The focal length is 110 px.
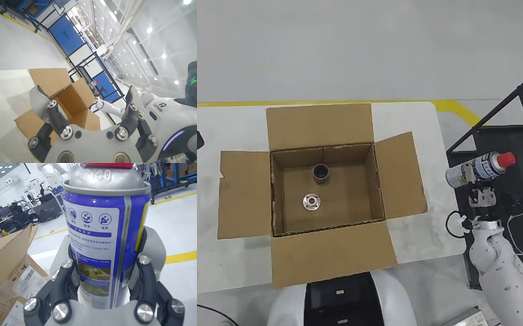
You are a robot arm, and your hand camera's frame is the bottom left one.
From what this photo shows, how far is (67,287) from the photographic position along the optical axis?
8.3 centimetres

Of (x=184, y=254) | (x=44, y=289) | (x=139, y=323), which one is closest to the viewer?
(x=139, y=323)

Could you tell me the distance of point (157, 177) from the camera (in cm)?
197.5

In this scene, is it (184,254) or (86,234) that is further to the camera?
(184,254)

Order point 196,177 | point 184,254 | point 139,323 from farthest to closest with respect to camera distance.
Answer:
point 196,177, point 184,254, point 139,323

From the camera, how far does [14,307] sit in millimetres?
277

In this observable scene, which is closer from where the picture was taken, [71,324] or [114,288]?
[71,324]

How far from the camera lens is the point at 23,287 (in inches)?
11.94

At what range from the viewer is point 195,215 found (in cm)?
135.8

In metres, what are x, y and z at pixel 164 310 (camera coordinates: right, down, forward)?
(0.041, 0.042, 0.068)

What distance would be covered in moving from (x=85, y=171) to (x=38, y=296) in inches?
3.40

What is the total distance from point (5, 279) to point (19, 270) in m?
0.04

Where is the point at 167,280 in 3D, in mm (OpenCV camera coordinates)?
(551, 294, 873)

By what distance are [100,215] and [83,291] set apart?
0.253ft

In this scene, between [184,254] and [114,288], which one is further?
[184,254]

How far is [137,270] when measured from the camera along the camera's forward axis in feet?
0.27

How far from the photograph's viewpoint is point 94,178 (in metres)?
0.06

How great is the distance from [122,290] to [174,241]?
4.429 feet

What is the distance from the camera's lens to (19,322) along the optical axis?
27.9cm

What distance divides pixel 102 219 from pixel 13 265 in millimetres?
302

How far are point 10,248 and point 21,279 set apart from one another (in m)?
0.12

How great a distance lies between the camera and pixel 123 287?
10.1 cm

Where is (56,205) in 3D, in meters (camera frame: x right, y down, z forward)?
(-1.585, -1.426, 4.083)
